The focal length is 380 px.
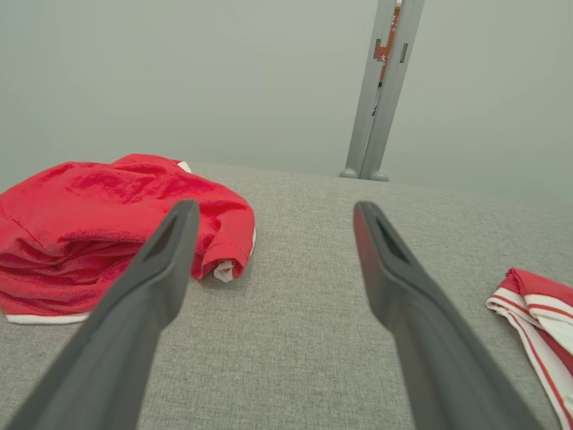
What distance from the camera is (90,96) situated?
0.705 m

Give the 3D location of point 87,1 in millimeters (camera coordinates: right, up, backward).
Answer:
(-353, 381, -617)

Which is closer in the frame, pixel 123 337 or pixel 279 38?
pixel 123 337

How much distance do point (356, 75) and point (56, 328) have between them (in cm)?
64.2

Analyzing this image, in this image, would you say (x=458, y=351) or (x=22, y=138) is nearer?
(x=458, y=351)

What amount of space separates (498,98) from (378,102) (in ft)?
0.754

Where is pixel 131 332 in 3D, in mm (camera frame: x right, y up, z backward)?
(-28, -22, -69)

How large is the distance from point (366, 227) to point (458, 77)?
2.388ft

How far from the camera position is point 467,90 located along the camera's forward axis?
71.7 cm

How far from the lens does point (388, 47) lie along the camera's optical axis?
67.8cm

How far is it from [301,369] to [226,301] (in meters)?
0.070

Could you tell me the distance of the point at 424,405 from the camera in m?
0.067

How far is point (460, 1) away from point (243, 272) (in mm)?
635

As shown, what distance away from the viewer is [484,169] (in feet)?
2.645

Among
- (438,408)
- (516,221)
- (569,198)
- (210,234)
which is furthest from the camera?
(569,198)

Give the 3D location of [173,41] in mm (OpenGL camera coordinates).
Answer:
(-207, 321, -660)

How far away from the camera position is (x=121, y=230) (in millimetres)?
238

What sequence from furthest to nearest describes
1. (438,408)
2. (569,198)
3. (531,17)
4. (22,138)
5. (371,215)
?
(569,198)
(22,138)
(531,17)
(371,215)
(438,408)

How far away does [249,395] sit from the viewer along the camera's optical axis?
21.6cm

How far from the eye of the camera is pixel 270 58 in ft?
2.236

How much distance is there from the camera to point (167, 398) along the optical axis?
8.17 inches

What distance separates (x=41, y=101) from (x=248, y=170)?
53.5cm
